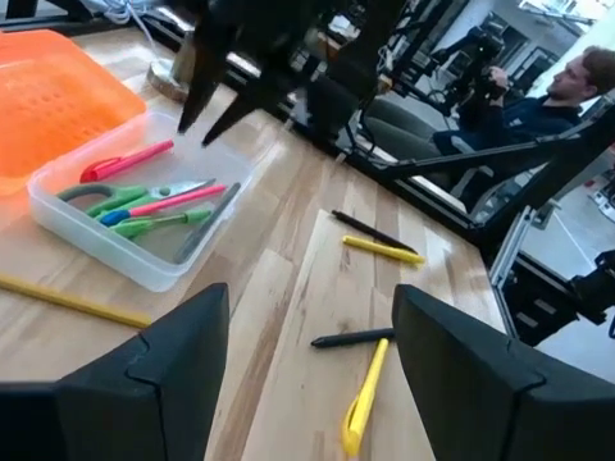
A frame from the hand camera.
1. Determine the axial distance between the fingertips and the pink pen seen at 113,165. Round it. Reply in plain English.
Approx. 29cm.
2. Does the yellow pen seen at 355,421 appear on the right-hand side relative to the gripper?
yes
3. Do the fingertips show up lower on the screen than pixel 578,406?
No.
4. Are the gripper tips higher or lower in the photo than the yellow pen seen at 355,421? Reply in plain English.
In the photo, the gripper tips appear higher than the yellow pen seen at 355,421.
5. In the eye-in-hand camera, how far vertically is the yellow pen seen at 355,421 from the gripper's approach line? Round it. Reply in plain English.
Offset is 19cm down.
